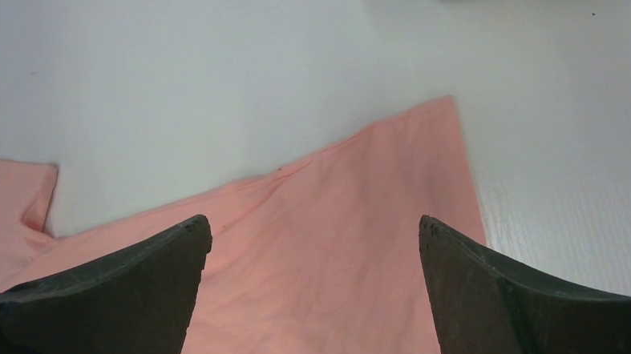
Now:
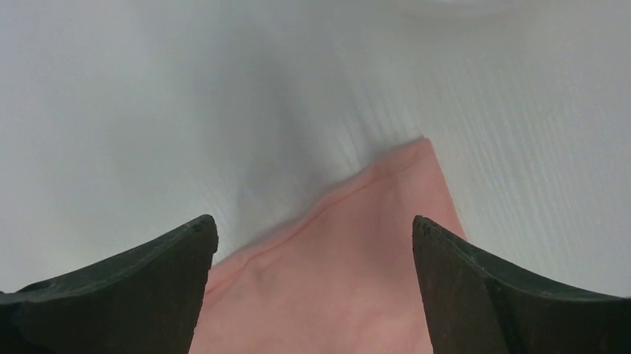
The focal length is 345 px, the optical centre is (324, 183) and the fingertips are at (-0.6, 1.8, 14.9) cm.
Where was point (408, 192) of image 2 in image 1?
[424, 140]
